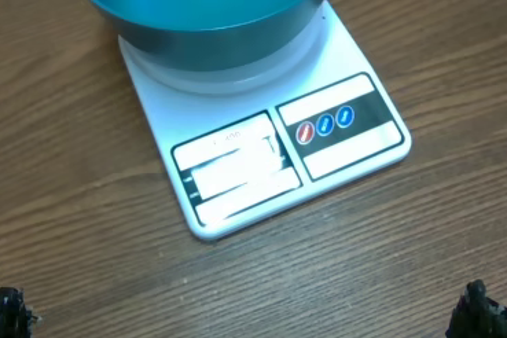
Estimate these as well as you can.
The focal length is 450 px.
the white scale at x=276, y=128 left or right of hand:
right
estimated depth of the white scale (mm):
287
